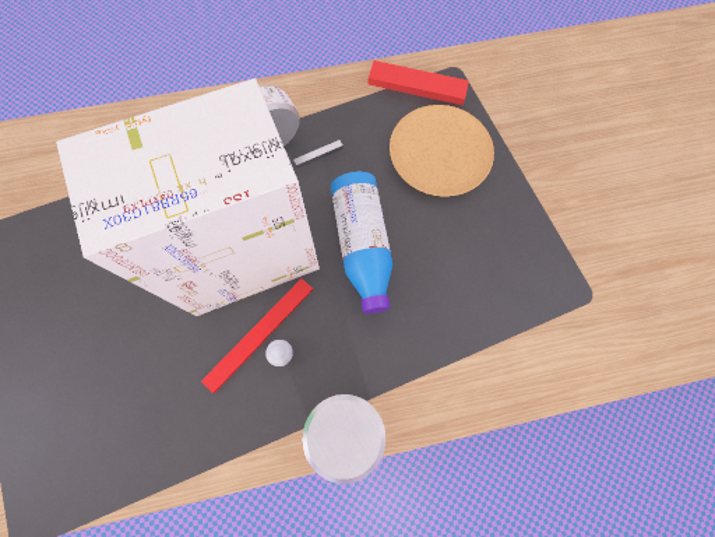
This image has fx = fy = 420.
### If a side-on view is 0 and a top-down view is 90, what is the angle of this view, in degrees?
73

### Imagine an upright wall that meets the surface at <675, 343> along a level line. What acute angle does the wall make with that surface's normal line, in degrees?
0

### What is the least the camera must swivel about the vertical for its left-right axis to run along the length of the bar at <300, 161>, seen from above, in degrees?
27

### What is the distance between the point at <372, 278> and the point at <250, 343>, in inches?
6.0

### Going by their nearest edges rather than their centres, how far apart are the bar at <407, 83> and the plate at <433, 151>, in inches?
0.5

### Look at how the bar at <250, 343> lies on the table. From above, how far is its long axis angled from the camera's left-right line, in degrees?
48

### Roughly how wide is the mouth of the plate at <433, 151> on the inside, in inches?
5.1

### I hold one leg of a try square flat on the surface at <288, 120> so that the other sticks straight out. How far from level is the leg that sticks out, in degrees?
0

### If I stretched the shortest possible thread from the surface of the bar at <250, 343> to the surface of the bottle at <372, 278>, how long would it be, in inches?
1.7

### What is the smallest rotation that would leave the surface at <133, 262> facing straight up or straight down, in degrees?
90

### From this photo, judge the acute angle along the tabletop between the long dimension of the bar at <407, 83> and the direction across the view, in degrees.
14

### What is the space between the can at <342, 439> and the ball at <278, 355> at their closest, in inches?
2.3

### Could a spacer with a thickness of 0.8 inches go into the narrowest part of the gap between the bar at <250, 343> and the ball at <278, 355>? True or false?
false

